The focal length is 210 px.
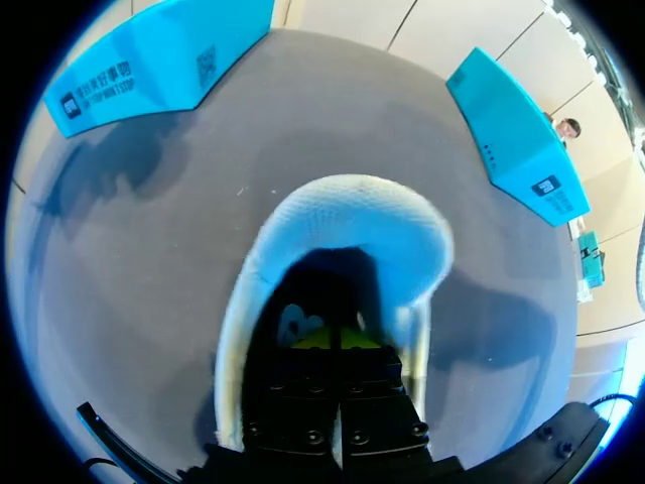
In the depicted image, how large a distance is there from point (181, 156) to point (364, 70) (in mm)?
297

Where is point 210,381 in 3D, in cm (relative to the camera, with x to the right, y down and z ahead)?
(-9.0, 9.5, 11.0)

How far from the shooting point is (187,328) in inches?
4.55

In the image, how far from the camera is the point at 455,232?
0.656 ft

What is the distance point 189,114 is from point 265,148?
112 millimetres

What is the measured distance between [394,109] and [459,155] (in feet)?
0.366

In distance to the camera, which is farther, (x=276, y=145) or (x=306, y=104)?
(x=306, y=104)

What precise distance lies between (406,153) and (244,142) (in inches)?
6.65

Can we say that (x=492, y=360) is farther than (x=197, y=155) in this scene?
Yes

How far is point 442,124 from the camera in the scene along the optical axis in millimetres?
259

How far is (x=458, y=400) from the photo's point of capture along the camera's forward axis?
0.153 meters

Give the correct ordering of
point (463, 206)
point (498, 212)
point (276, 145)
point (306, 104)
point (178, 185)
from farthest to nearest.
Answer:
1. point (498, 212)
2. point (463, 206)
3. point (306, 104)
4. point (276, 145)
5. point (178, 185)

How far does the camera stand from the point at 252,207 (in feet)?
0.494

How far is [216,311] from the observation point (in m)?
0.125

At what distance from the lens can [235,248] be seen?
0.140 metres

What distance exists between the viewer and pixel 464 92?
282mm

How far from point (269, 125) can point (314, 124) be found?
4.6cm

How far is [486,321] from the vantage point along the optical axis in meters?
0.185

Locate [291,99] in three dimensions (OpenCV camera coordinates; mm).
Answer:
(-50, -166, 191)

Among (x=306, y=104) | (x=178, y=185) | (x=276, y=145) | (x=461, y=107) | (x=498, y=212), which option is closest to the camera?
(x=178, y=185)

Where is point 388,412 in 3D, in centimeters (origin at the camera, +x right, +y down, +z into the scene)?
(1.7, 5.4, 5.3)

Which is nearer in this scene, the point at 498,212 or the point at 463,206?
the point at 463,206

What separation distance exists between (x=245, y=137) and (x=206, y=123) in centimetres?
5.4
